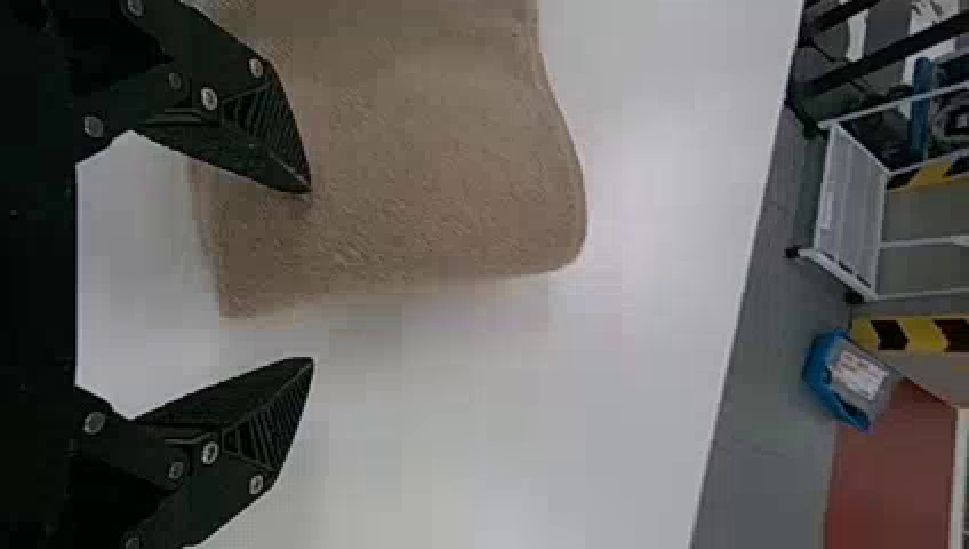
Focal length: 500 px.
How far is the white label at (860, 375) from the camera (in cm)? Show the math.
True size ~ 14.8 cm
Edges: (837, 362), (878, 385)
Apparent size = sqrt((878 - 837)**2 + (385 - 362)**2) = 47 px
Depth = focal length * true size / apparent size = 500 * 14.8 / 47 = 157.4 cm
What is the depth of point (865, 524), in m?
1.78
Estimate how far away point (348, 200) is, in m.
0.21
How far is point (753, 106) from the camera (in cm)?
41.1
